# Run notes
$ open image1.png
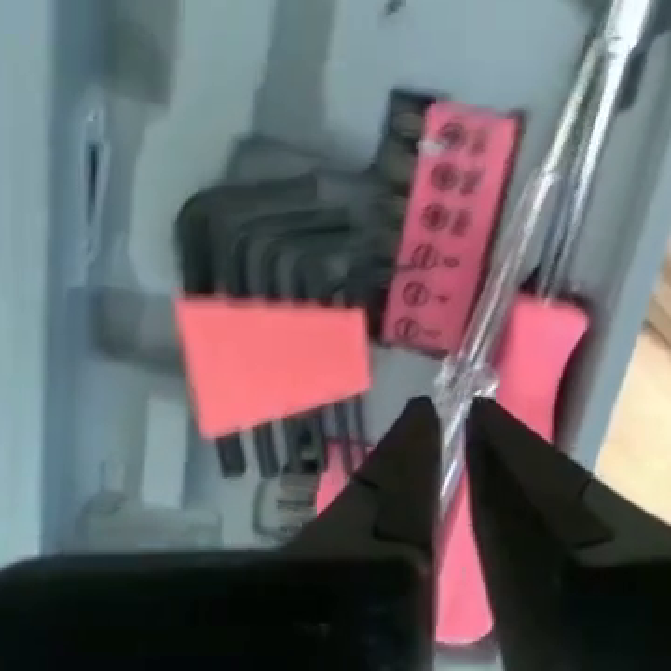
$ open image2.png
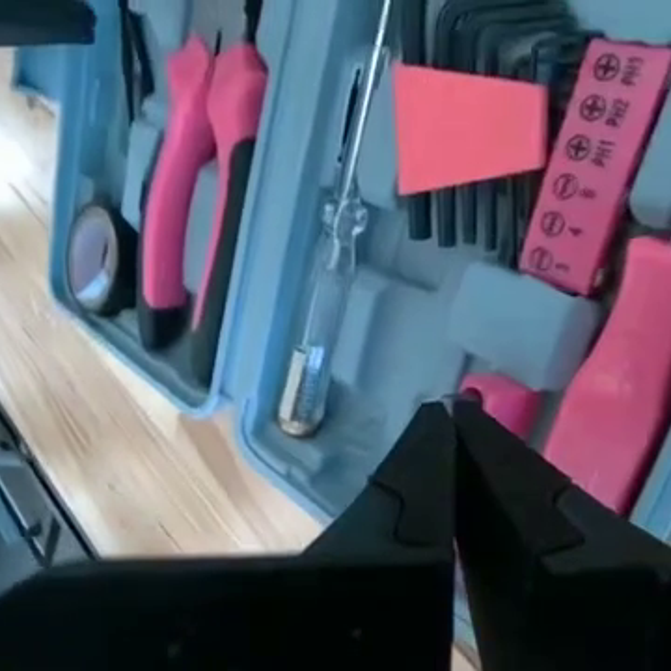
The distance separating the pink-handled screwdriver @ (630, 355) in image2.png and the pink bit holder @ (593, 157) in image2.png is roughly 4cm.
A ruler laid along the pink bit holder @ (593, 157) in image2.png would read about 5cm.
